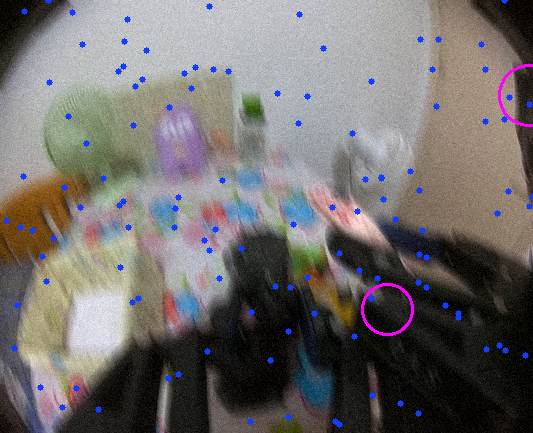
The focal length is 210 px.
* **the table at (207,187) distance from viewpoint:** 18.6 inches
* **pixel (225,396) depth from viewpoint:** 3.1 inches
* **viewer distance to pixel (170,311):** 9.4 inches
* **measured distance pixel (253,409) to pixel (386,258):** 4.2 inches
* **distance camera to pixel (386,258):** 3.3 inches
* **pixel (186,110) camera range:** 19.6 inches
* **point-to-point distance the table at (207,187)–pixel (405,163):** 26.7 inches
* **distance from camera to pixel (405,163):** 23.4 inches
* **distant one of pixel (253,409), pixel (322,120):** pixel (322,120)
